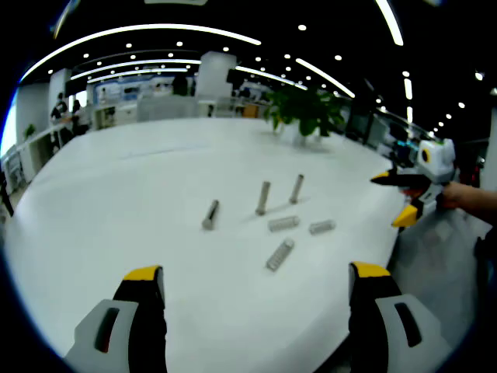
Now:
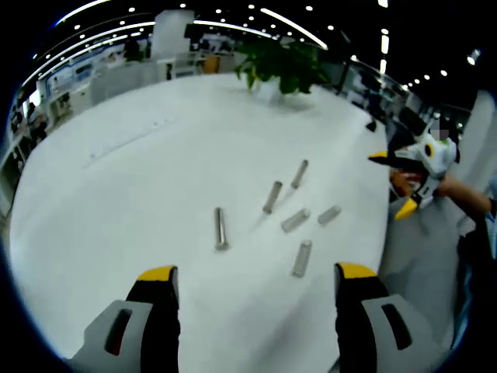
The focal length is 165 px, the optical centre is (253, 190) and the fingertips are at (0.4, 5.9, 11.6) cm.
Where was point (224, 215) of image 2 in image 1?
[219, 206]
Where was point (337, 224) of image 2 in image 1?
[329, 237]
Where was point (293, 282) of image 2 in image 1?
[266, 273]
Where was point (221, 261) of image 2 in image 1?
[205, 239]
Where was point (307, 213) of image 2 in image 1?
[297, 220]
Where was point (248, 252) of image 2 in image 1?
[230, 237]
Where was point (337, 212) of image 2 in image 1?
[331, 227]
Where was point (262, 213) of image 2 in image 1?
[253, 213]
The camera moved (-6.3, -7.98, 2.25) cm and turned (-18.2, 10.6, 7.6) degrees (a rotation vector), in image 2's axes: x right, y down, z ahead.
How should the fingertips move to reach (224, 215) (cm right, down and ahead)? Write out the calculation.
Match in image 1: (219, 206)
Lens distortion: small
Corrected for the turn = (219, 206) rotated by (18.2, -10.6, -7.6) degrees = (184, 159)
Shift in y = 159 - 215 = -56 px
Pixels from centre = 159 - 190 = -31 px
Depth = (focal length × move down - pixels from centre × move ahead) / shift = (165 × (-7.98) - (-31) × 2.25) / (-56) = (-1316.7 - (-69.75)) / (-56) = -1246.95 / (-56) = 22.3 cm
Right of the camera = (x - centre x) × depth / focal length = (224 - 253) × 22.3 / 165 = -3.9 cm
Down from the camera = (y - centre y) × depth / focal length = (215 - 190) × 22.3 / 165 = 3.4 cm
Offset = (right, down, depth) - fingertips = (-3.9, 3.4, 22.3) - (0.4, 5.9, 11.6) = (-4.3, -2.5, 10.7) cm
If I closed now, would that point be between the fingertips? no
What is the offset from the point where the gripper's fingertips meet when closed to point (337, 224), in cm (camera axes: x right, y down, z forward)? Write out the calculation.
Match in image 1: (329, 237)
Lens distortion: large, but it mostly cancels out here
Corrected for the turn = (329, 237) rotated by (18.2, -10.6, -7.6) degrees = (294, 175)
Shift in y = 175 - 224 = -49 px
Pixels from centre = 175 - 190 = -15 px
Depth = (focal length × move down - pixels from centre × move ahead) / shift = (165 × (-7.98) - (-15) × 2.25) / (-49) = (-1316.7 - (-33.75)) / (-49) = -1282.95 / (-49) = 26.2 cm
Right of the camera ≈ 15.0 cm
Down from the camera ≈ 6.2 cm
Offset = (right, down, depth) - fingertips = (15.0, 6.2, 26.2) - (0.4, 5.9, 11.6) = (14.6, 0.3, 14.6) cm
If I closed now, would that point be between the fingertips? no
